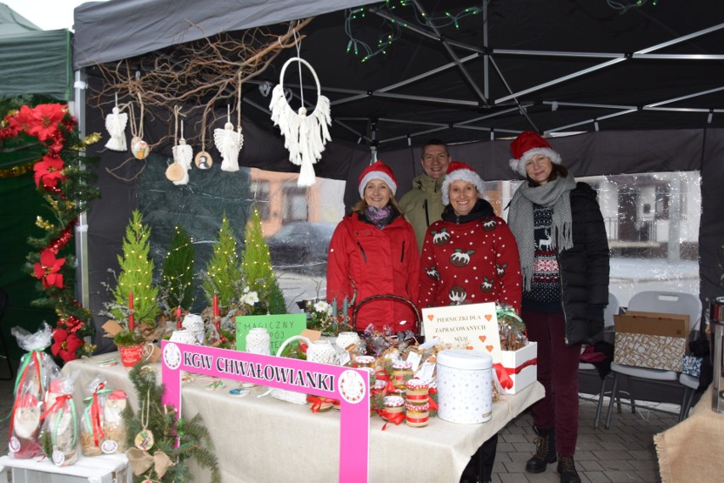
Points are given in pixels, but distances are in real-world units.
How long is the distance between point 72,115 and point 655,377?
14.1 ft

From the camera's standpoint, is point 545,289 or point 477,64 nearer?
point 545,289

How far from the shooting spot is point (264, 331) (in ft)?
6.59

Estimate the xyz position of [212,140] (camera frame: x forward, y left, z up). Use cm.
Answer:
(368, 108, 73)

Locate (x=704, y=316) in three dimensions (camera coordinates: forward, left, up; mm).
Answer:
(4254, -2852, -624)

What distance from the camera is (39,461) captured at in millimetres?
1962

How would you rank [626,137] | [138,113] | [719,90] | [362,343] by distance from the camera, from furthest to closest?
[626,137] → [719,90] → [138,113] → [362,343]

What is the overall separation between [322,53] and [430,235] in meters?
1.61

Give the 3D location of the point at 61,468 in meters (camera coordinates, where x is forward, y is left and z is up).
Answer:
(1.90, 1.12, -0.85)

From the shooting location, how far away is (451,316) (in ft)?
6.30

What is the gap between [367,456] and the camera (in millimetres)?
1537

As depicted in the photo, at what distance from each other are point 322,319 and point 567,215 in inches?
57.4

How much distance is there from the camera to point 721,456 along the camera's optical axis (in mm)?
1556

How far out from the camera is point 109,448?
2.02 m

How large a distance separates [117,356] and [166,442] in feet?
3.14

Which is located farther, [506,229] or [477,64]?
[477,64]

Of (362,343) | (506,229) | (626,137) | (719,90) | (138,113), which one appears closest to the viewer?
(362,343)

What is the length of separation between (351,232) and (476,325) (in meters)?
1.26

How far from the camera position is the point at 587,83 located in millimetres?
3996

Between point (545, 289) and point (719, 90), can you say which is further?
point (719, 90)

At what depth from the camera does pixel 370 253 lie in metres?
2.94

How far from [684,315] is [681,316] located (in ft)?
0.20

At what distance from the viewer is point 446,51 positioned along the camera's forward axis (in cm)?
362
